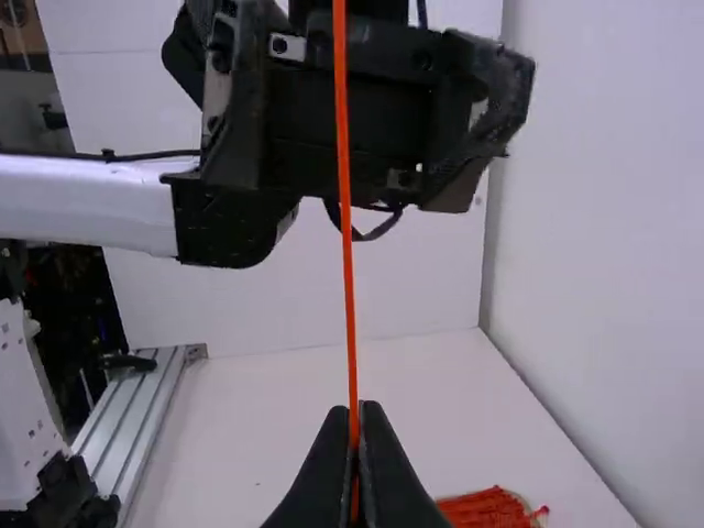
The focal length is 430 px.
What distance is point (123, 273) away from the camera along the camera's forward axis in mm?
842

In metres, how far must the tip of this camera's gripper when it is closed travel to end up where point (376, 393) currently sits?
0.741

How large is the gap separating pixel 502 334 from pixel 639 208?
18.11 inches

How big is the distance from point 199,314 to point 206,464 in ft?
1.067

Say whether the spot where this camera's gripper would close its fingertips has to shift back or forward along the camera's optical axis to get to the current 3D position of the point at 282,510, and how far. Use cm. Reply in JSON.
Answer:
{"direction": "back", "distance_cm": 3.9}

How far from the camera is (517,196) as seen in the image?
834 mm

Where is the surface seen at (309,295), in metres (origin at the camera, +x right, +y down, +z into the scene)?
(-0.092, 0.055, 0.914)

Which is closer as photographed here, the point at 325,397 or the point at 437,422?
the point at 437,422

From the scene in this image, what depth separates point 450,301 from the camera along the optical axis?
97.8 cm

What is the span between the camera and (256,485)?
62.4cm

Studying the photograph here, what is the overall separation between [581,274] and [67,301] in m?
1.743

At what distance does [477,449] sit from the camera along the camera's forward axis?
0.675 meters

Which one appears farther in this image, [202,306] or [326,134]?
[202,306]

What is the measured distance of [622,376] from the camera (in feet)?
1.963

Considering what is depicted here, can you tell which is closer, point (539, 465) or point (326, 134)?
point (326, 134)

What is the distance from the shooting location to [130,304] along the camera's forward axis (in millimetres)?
867

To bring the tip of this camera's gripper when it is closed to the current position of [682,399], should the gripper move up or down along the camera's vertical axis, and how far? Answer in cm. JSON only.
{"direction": "down", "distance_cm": 12.0}

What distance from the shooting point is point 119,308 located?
0.868m

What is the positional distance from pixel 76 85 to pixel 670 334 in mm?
954

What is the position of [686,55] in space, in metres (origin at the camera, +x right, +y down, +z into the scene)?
(0.363, -0.233, 0.466)

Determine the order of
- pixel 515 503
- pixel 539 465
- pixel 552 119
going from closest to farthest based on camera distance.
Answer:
pixel 515 503, pixel 539 465, pixel 552 119

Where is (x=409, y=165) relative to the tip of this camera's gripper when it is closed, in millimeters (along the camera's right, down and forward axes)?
(23, -78, 85)

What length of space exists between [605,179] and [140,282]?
0.830m

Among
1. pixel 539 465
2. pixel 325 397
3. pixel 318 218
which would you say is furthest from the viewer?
pixel 318 218

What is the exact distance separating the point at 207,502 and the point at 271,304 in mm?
400

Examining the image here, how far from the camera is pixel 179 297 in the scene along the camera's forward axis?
875 mm

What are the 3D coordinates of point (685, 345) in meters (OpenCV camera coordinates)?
(0.386, 0.089, 0.496)
